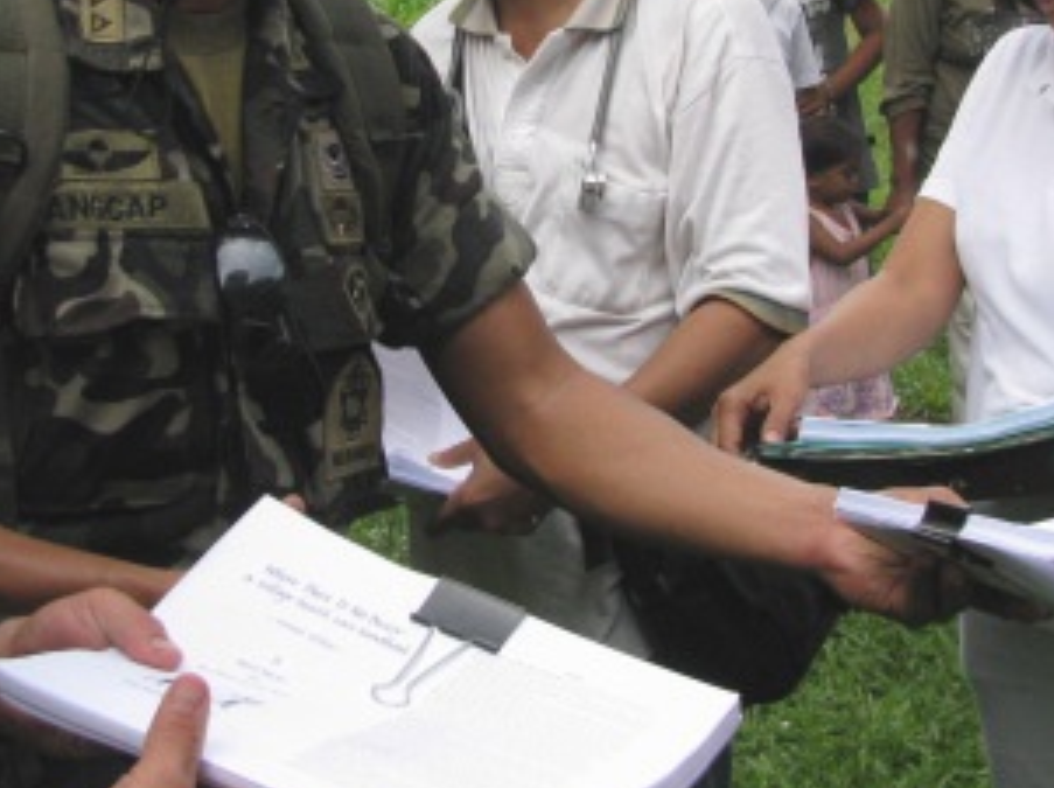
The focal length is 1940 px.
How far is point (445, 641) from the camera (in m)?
1.689
